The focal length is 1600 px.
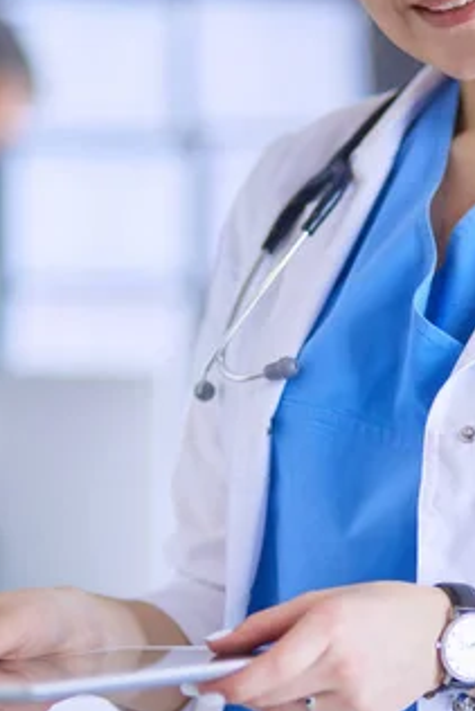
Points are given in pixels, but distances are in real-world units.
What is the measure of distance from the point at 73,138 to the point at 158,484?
3589 mm

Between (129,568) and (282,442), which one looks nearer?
(282,442)

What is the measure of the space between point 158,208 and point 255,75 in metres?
0.60

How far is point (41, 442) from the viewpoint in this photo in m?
2.46

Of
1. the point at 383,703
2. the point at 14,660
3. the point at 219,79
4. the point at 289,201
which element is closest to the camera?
the point at 383,703

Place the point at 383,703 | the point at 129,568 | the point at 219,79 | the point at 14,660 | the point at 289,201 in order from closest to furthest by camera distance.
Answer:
1. the point at 383,703
2. the point at 14,660
3. the point at 289,201
4. the point at 129,568
5. the point at 219,79

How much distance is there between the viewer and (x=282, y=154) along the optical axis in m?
1.46

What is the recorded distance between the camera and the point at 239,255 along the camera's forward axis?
1.43 metres

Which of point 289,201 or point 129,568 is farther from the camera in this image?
point 129,568

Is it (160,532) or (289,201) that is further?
(160,532)

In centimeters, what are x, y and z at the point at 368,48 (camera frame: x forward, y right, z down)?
(584, 47, -110)

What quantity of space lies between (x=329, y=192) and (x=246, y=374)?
0.58 ft

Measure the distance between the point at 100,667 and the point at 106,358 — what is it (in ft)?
16.5

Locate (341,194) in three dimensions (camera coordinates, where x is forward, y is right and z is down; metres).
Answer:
(1.35, 0.09, -0.13)

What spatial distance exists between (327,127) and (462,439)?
17.4 inches

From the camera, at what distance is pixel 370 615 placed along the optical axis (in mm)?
940

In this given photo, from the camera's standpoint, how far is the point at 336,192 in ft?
4.42

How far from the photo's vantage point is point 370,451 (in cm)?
118

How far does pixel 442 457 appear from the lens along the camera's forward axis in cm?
111

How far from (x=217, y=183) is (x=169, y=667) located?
5083 millimetres

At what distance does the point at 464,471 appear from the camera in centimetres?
110

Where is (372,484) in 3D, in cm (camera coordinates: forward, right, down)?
(117, 10, 9)

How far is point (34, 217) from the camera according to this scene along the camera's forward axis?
5.90 meters
